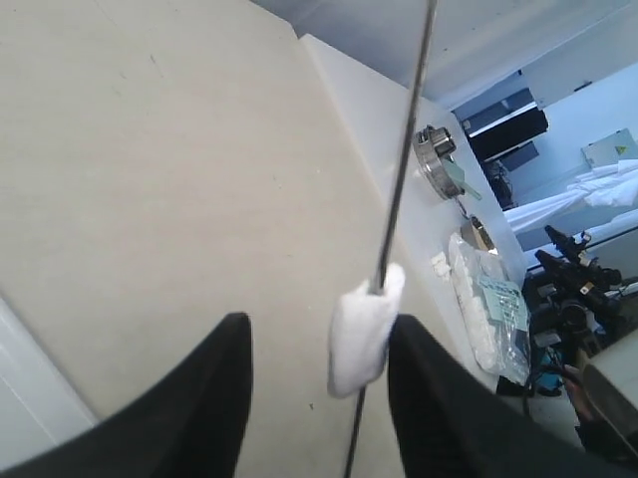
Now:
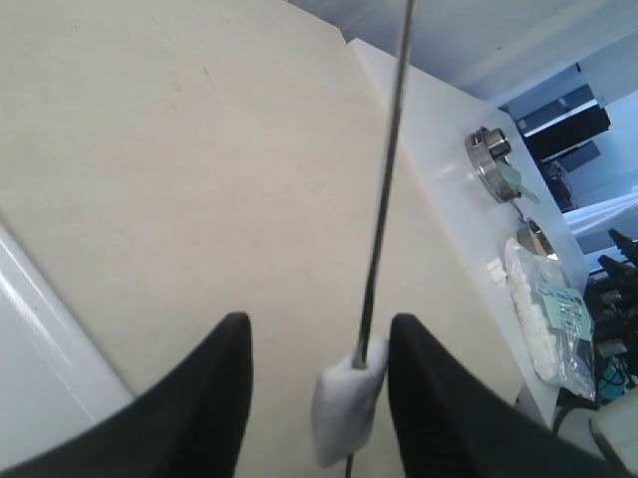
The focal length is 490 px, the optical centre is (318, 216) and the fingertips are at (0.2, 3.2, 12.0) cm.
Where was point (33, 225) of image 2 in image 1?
out of view
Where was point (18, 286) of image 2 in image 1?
out of view
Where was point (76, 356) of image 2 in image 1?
[25, 361]
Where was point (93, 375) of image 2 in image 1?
[46, 384]
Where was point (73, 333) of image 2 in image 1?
[21, 337]
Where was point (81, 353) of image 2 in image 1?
[30, 358]
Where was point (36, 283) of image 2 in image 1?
out of view
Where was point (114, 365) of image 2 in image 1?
[65, 373]
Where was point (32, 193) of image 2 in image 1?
out of view
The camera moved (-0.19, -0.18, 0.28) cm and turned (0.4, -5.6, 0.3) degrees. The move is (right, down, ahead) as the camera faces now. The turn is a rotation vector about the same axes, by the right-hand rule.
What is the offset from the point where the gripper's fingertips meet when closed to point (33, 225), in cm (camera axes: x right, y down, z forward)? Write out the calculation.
In image 1: out of view, so can't triangulate
Depth by eye ≈ 28.7 cm
Right of the camera ≈ -16.5 cm
Down from the camera ≈ 0.5 cm
Offset = (right, down, depth) - fingertips = (-16.5, 0.5, 28.7) - (0.2, 3.2, 12.0) = (-16.7, -2.7, 16.7) cm
If I closed now, would that point be between the fingertips? no
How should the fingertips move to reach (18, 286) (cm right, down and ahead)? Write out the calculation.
In image 1: out of view, so can't triangulate
Depth by eye ≈ 26.2 cm
Right of the camera ≈ -15.8 cm
Down from the camera ≈ 3.7 cm
Offset = (right, down, depth) - fingertips = (-15.8, 3.7, 26.2) - (0.2, 3.2, 12.0) = (-16.0, 0.5, 14.2) cm
If I closed now, would that point be between the fingertips? no
